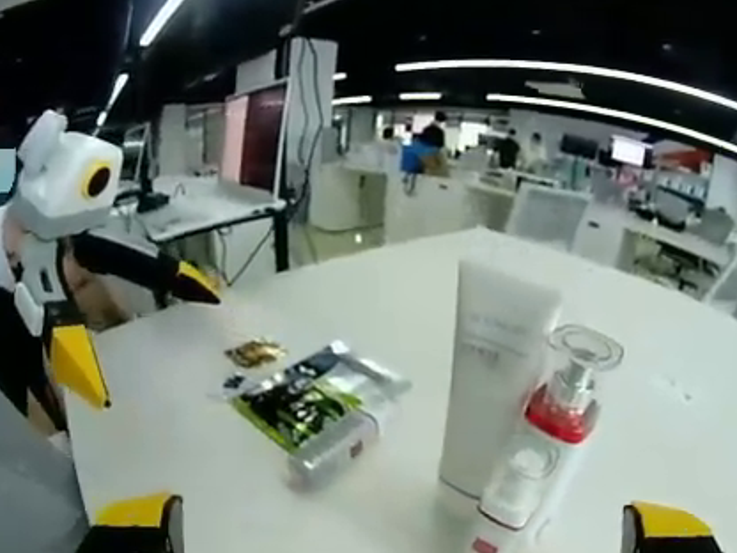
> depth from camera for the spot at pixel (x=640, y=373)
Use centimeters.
Around 41.3 cm.
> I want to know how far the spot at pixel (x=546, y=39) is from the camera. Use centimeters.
About 342.8 cm from the camera.
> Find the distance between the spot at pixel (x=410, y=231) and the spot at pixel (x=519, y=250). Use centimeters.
Around 208.2 cm.
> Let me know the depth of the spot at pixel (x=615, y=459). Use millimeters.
272 mm.
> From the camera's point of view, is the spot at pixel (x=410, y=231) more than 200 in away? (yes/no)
no
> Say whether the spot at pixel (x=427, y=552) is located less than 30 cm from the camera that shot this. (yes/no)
yes
